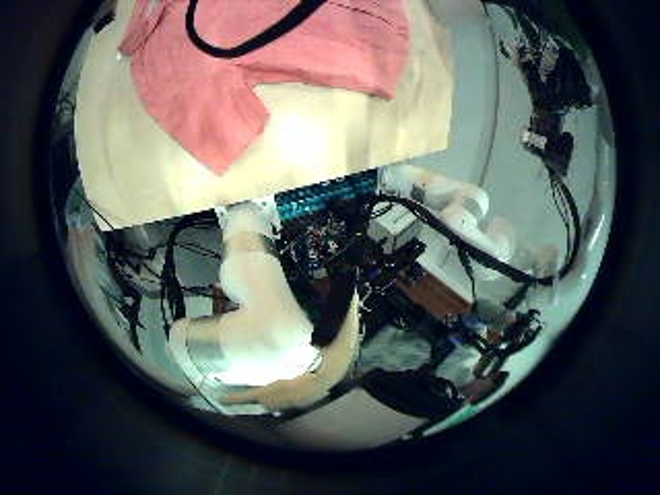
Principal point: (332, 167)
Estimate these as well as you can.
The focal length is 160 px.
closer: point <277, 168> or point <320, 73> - Point <320, 73>.
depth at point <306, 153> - 30 centimetres.
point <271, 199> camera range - 33 centimetres.
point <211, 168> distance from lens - 21 centimetres.
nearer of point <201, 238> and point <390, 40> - Point <390, 40>.
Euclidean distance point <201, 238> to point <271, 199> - 33 centimetres.
